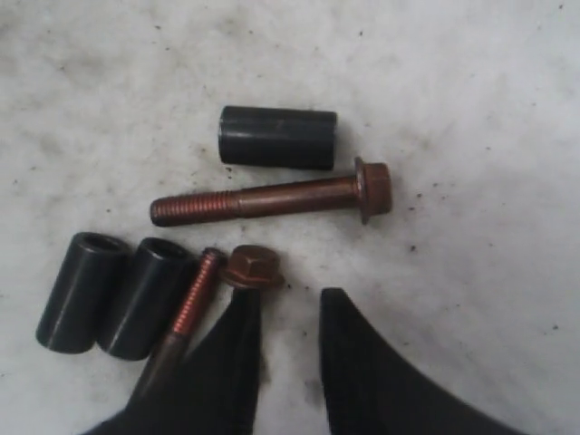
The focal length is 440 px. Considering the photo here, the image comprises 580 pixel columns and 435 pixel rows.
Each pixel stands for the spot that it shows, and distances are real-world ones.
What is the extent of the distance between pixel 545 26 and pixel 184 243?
129 mm

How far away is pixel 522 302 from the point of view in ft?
0.457

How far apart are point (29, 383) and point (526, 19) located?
0.197 metres

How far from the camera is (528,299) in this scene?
0.139 m

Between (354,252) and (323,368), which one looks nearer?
(323,368)

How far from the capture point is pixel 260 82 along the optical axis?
0.140 meters

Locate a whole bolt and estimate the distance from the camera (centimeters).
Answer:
[273, 198], 13.2 centimeters

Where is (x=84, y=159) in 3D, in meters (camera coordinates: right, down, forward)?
(-0.067, -0.012, 0.145)

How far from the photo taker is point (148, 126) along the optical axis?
143mm

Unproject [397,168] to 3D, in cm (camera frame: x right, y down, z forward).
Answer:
(3.3, -0.9, 13.9)

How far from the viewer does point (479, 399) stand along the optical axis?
142 mm

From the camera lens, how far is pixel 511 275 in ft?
0.456

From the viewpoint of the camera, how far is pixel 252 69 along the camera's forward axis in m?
0.140

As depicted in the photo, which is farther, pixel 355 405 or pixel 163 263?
pixel 163 263

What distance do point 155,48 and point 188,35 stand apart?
0.45 inches

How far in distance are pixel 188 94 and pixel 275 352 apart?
8.8 centimetres

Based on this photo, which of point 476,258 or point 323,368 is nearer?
point 323,368

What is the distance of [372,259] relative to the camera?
5.56 inches
